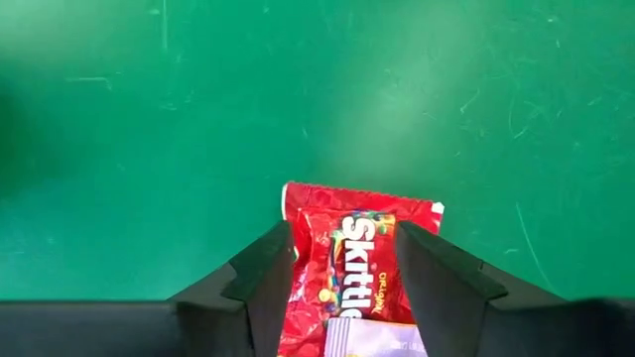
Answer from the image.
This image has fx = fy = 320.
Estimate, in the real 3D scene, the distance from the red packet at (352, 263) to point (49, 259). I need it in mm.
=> 138 millimetres
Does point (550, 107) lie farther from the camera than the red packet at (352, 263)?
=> yes
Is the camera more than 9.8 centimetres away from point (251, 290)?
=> no
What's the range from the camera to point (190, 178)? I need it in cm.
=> 15.0 centimetres
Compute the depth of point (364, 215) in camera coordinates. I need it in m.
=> 0.139 metres
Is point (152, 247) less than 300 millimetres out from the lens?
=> yes
